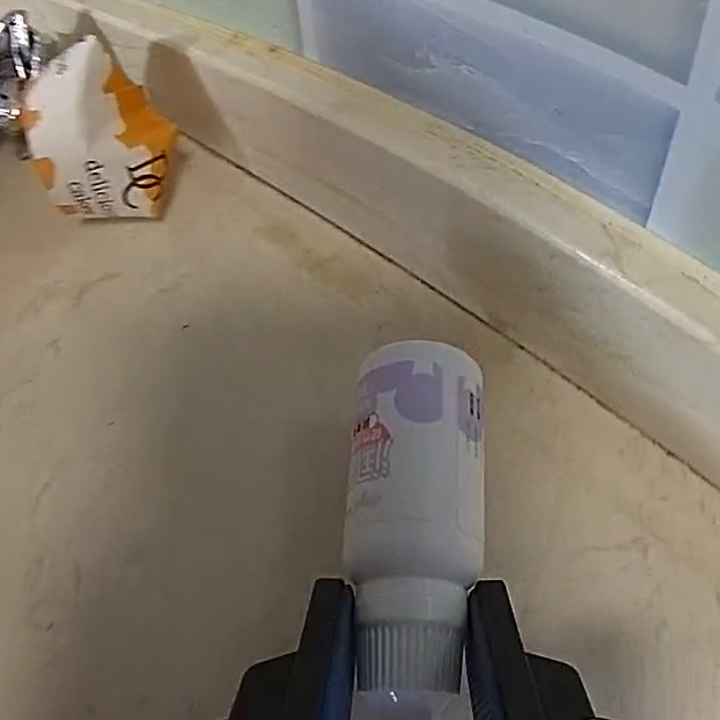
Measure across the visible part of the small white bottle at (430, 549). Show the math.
Physical size ≈ 2.2 cm
Opposite edges: (344, 549), (483, 549)
Apparent size = 483 − 344 = 139 px
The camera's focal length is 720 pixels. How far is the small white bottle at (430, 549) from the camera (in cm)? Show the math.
Depth = focal length × physical size / apparent size = 720 × 2.2 / 139 = 11.4 cm
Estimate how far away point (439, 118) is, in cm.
15.8
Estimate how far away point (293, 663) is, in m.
0.09
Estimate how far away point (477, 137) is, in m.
0.15
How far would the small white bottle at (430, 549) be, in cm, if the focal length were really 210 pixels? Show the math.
Depth = focal length × physical size / apparent size = 210 × 2.2 / 139 = 3.3 cm
